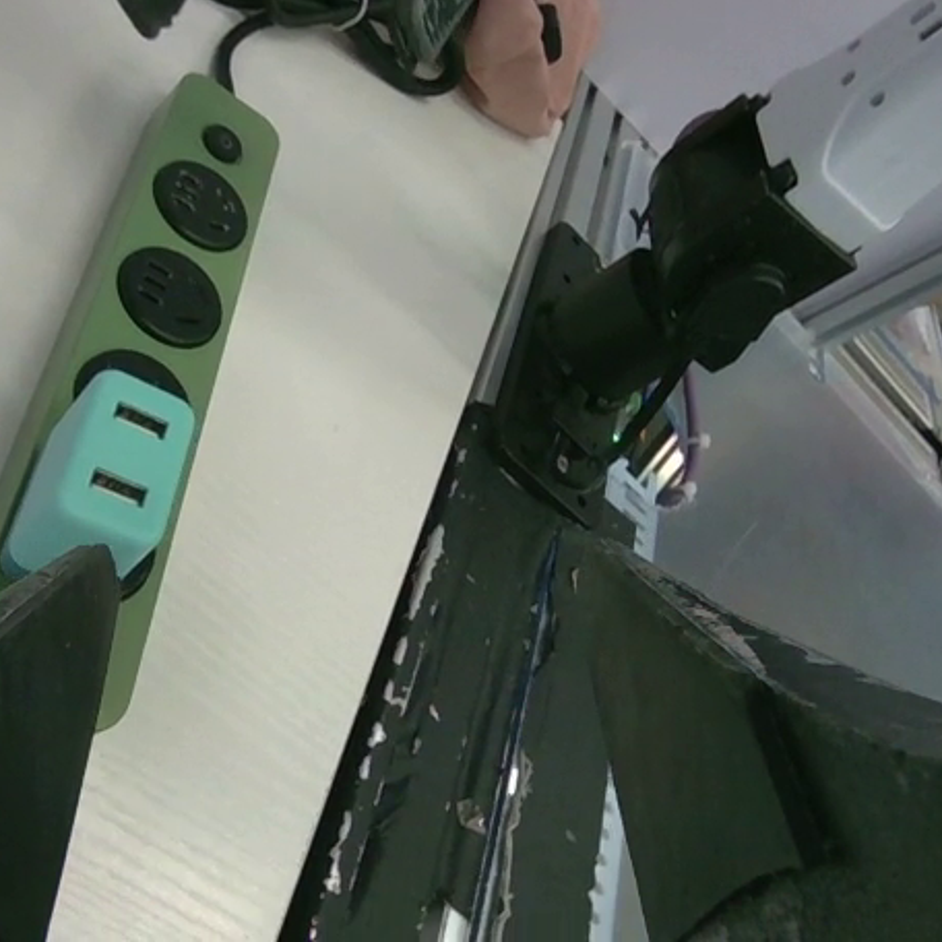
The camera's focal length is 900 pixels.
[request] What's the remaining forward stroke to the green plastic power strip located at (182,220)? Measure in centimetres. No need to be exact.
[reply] 17 centimetres.
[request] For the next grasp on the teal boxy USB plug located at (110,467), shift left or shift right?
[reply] Left.
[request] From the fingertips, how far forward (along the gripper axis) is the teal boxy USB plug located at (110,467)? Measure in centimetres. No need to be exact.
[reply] 4 centimetres.
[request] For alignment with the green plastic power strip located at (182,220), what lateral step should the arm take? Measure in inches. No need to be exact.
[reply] Left 2 inches.
